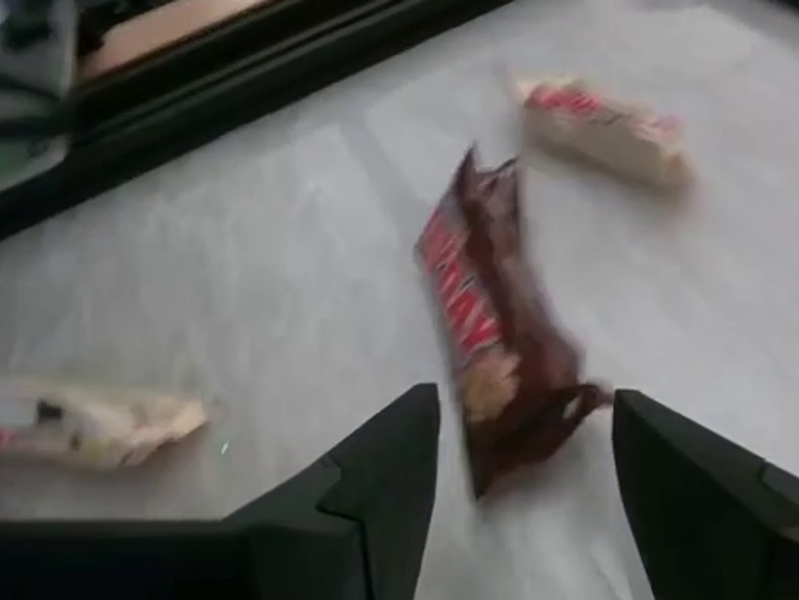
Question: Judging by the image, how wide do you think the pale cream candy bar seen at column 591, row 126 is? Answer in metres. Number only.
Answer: 0.018

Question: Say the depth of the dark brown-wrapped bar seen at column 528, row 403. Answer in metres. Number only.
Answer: 0.114

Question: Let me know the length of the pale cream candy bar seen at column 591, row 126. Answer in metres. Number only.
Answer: 0.058

